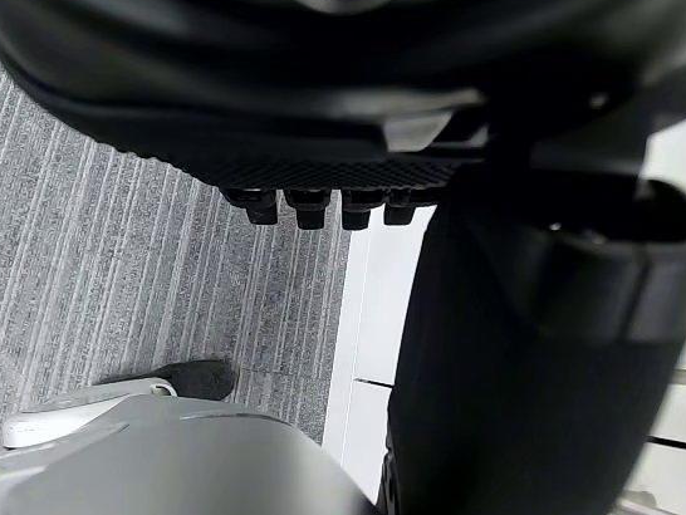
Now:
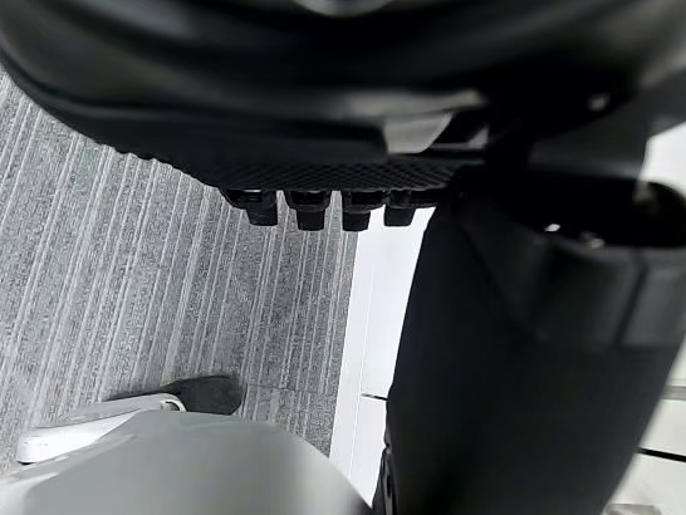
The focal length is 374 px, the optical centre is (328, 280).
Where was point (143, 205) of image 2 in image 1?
[132, 185]
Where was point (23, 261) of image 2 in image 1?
[8, 242]
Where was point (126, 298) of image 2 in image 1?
[115, 280]
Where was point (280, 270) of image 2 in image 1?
[274, 254]
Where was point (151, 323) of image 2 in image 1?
[141, 306]
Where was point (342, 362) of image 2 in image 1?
[336, 347]
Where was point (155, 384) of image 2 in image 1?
[145, 368]
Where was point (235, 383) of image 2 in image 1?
[227, 368]
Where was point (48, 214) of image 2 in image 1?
[33, 193]
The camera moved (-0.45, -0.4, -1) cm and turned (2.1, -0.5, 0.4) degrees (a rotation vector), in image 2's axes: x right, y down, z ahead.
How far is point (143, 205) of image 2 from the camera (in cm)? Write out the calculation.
Same point in image 1: (132, 185)
Lens distortion: small
Corrected for the turn = (132, 185) rotated by (-2.1, 0.5, -0.4) degrees = (137, 201)
Shift in x = 137 − 143 = -6 px, too small to triangulate
Estimated depth ≈ 59.8 cm
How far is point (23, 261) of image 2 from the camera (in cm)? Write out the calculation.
Same point in image 1: (8, 242)
Lens distortion: small
Corrected for the turn = (8, 242) rotated by (-2.1, 0.5, -0.4) degrees = (14, 258)
Shift in x = 14 − 23 = -9 px, too small to triangulate
Estimated depth ≈ 54.4 cm
